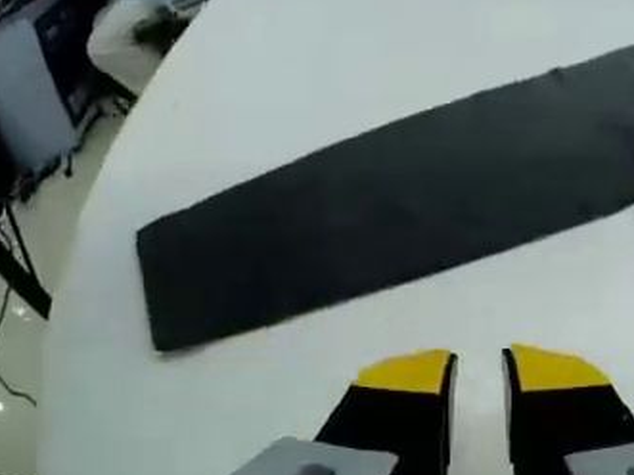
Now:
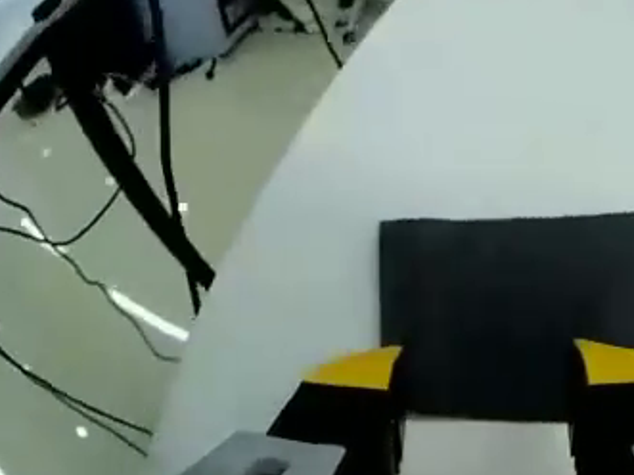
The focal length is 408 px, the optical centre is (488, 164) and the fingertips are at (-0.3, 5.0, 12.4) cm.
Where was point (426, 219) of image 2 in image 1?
[163, 218]
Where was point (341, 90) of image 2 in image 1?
[135, 132]
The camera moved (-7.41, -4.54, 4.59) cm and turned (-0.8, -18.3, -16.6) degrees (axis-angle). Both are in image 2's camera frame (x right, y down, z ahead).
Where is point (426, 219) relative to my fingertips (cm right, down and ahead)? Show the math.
Match in image 1: (163, 218)
Lens distortion: too large to triangulate
Estimated depth ~ 18.9 cm
Right of the camera = (x - centre x) * depth / focal length = (426 - 488) * 18.9 / 408 = -2.9 cm
Down from the camera = (y - centre y) * depth / focal length = (219 - 164) * 18.9 / 408 = 2.5 cm
Offset = (right, down, depth) - fingertips = (-2.9, 2.5, 18.9) - (-0.3, 5.0, 12.4) = (-2.6, -2.5, 6.5) cm
If I closed now, would that point be between the fingertips? no
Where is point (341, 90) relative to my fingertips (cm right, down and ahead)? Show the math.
Match in image 1: (135, 132)
Lens distortion: too large to triangulate
Estimated depth ~ 25.7 cm
Right of the camera ~ -9.8 cm
Down from the camera ~ -4.9 cm
Offset = (right, down, depth) - fingertips = (-9.8, -4.9, 25.7) - (-0.3, 5.0, 12.4) = (-9.5, -9.9, 13.3) cm
If I closed now, would that point be between the fingertips? no
